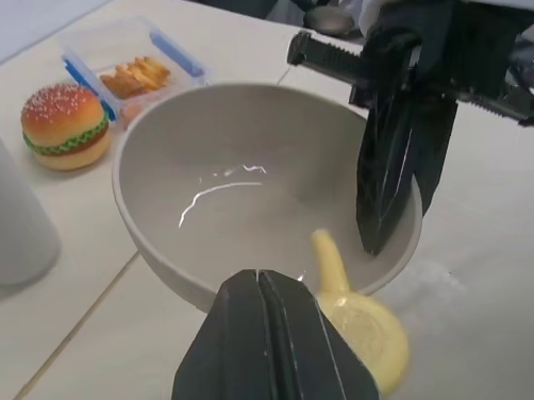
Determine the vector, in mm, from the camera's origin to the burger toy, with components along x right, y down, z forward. -155, -127, 392
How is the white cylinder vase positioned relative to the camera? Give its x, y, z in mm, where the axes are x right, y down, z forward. -169, -17, 315
